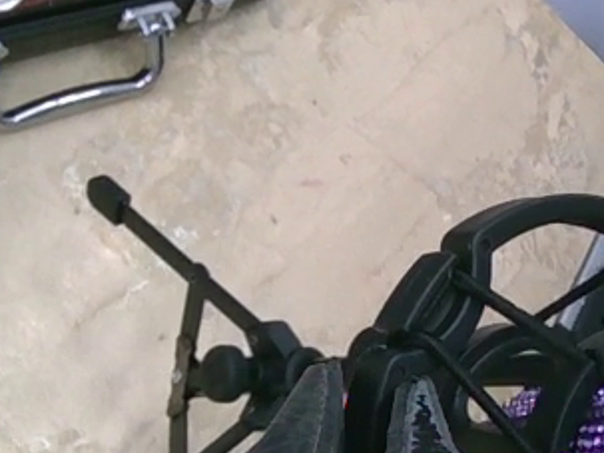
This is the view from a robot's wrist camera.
[request] Measure the spot at pixel (321, 408) to the spot at pixel (343, 310), straight line.
Options: 713 mm | 385 mm
[reply] 385 mm
[request] Going by depth from the camera, is the spot at pixel (321, 408) the nearer one relative to the spot at pixel (154, 338)?
Options: Yes | No
[reply] Yes
[request] How far into the scene is the spot at pixel (228, 200), counting from the camera?
Options: 291 mm | 171 mm | 494 mm
[reply] 494 mm
[request] Who's closer to the camera, the spot at pixel (20, 62) or the spot at pixel (351, 92)?
Options: the spot at pixel (351, 92) | the spot at pixel (20, 62)
[reply] the spot at pixel (20, 62)
[request] How far is the spot at pixel (146, 104) from me, looking through this camera?
Options: 3175 mm | 1707 mm | 918 mm | 493 mm
[reply] 493 mm
